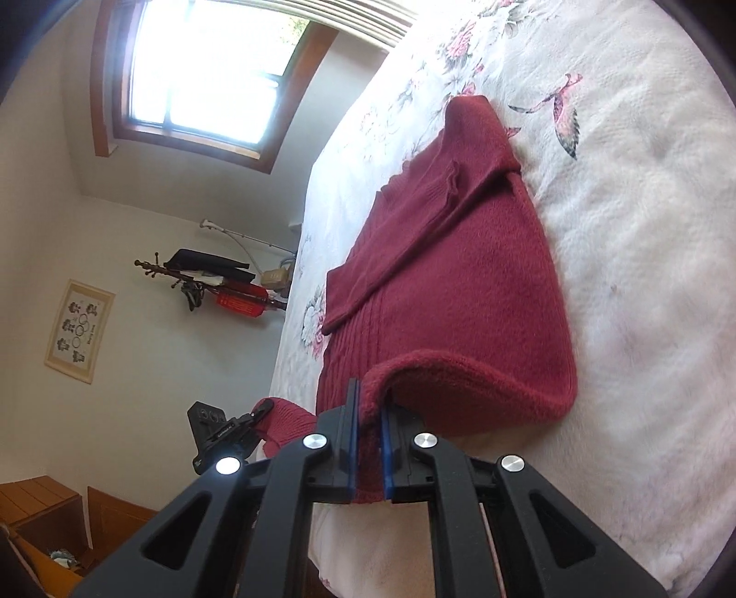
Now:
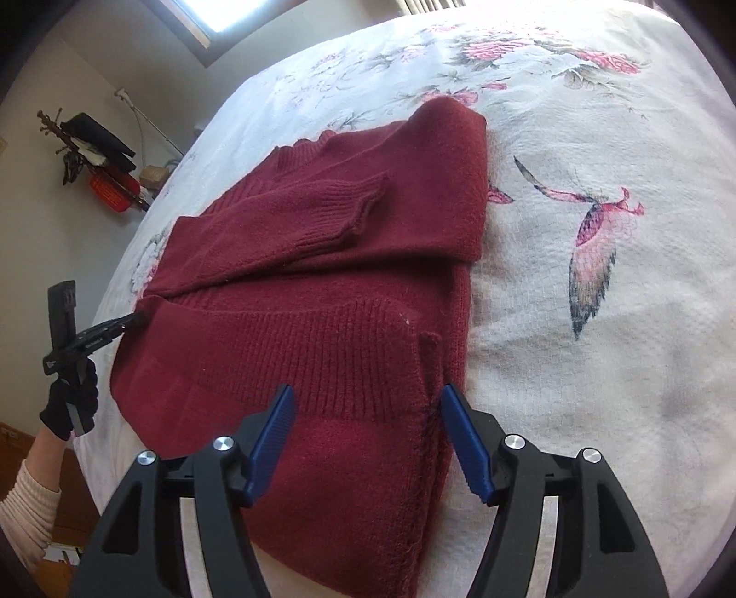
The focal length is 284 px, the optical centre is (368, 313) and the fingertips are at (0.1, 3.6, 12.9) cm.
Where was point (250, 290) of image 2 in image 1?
[409, 268]
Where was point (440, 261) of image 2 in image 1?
[500, 177]
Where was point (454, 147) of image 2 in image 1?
[474, 121]
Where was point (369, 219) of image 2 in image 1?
[458, 186]
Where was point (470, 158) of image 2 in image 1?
[484, 121]
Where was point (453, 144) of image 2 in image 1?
[473, 120]
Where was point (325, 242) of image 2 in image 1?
[442, 211]
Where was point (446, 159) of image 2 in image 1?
[475, 130]
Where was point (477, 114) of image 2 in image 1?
[478, 95]
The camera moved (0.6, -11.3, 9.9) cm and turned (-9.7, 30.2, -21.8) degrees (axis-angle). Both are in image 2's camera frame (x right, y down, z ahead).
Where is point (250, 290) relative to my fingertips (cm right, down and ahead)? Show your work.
Match in image 1: (409, 268)
Lens distortion: small
Corrected for the turn = (409, 268) rotated by (9.7, -30.2, 21.8) degrees = (281, 203)
Shift in y = 203 - 290 = -87 px
Pixels from centre = 203 - 313 = -110 px
Depth = (focal length * move down - pixels from centre * move ahead) / shift = (284 * (-11.3) - (-110) * 9.9) / (-87) = (-3209.2 - (-1089)) / (-87) = -2120.2 / (-87) = 24.4 cm
Right of the camera: about -10.9 cm
Down from the camera: about -2.1 cm
From the fingertips = (right, down, depth) - fingertips = (-10.9, -2.1, 24.4) - (0.1, 3.6, 12.9) = (-11.0, -5.7, 11.5) cm
Would closing now pinch that exact spot? no
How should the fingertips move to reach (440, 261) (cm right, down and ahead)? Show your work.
Match in image 1: (500, 177)
Lens distortion: too large to triangulate
Depth: about 16.5 cm
Right of the camera = (x - centre x) * depth / focal length = (440 - 368) * 16.5 / 284 = 4.2 cm
Down from the camera = (y - centre y) * depth / focal length = (261 - 313) * 16.5 / 284 = -3.0 cm
From the fingertips = (right, down, depth) - fingertips = (4.2, -3.0, 16.5) - (0.1, 3.6, 12.9) = (4.1, -6.6, 3.6) cm
Would closing now pinch that exact spot? no
